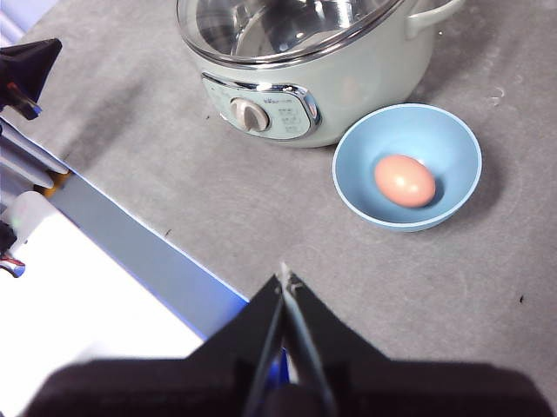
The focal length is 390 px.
> need width of the egg
a) 10.5 cm b) 5.8 cm c) 3.2 cm
b
> How far away from the viewer does the knob sit?
a) 17.2 cm b) 76.1 cm c) 36.1 cm
c
